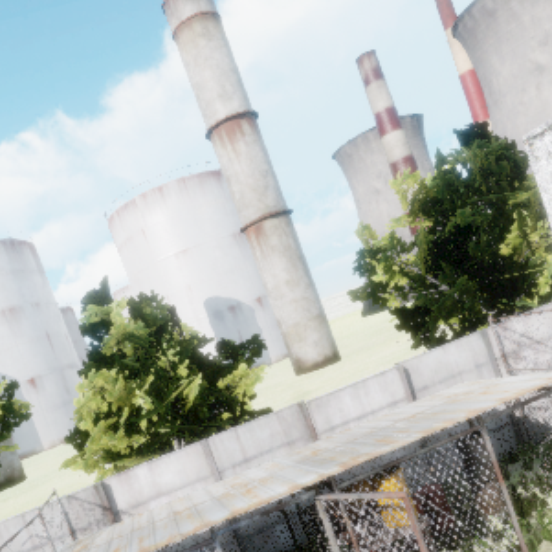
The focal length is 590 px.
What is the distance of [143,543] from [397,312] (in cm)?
1345

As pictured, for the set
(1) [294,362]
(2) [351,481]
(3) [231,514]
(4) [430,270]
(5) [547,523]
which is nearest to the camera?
(3) [231,514]

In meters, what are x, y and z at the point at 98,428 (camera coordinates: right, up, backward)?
(-4.69, -4.02, -14.62)

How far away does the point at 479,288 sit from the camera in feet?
62.2

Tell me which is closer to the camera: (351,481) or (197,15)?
(351,481)

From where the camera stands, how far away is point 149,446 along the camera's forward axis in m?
15.8

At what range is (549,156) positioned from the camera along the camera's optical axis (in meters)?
13.9

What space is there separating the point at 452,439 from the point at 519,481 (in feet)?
15.9

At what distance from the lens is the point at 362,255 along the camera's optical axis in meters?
20.2

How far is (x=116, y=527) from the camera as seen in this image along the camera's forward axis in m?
11.9

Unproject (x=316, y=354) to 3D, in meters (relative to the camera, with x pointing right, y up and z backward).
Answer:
(4.15, -8.79, -62.72)

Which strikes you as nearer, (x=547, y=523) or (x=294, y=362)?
(x=547, y=523)

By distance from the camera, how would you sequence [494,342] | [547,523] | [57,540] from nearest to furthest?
[547,523]
[57,540]
[494,342]

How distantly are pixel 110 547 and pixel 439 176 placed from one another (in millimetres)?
16012

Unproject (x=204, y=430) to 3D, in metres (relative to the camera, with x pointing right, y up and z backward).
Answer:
(-2.11, -4.55, -16.53)

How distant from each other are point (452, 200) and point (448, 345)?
6.39 meters

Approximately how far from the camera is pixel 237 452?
15.1 m

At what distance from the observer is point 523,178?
2001 centimetres

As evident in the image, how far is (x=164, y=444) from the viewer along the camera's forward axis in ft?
55.0

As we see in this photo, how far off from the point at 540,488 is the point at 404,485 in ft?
16.6

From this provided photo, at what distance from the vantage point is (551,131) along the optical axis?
13.7 meters

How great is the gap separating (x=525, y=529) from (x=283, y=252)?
5293 cm

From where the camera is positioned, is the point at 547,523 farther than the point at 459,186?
No
